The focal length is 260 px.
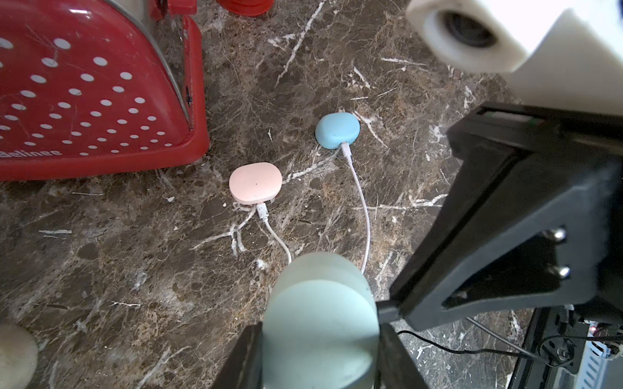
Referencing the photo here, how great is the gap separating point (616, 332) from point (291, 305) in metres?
0.574

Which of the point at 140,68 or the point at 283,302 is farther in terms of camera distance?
the point at 140,68

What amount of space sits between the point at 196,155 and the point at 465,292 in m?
0.270

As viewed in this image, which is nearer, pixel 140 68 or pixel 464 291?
pixel 464 291

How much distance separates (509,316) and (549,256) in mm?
347

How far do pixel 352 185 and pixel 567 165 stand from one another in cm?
26.2

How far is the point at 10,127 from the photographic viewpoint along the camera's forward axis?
0.187m

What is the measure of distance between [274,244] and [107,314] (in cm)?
17.0

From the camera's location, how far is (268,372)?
88 mm

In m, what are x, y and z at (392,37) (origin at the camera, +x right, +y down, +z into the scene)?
(0.138, -0.250, 0.432)

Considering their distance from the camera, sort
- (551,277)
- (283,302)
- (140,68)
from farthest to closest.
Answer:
(140,68) → (551,277) → (283,302)

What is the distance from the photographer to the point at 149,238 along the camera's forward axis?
27.5 centimetres

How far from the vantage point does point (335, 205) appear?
1.100ft

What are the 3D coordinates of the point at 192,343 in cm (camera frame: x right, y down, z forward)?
(-12.0, 14.0, 26.2)

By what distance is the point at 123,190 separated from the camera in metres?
0.280

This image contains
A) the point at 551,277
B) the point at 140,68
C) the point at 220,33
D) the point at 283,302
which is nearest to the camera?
the point at 283,302

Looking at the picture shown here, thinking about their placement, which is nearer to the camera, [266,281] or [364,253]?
[266,281]

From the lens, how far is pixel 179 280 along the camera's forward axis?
273 mm

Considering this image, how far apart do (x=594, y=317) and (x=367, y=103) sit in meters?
0.326

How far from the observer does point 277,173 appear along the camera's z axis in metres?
0.301

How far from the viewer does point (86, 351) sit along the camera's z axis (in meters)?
0.241

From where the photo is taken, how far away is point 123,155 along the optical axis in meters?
0.251

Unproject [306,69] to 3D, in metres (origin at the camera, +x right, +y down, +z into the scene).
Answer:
(-0.008, -0.170, 0.374)
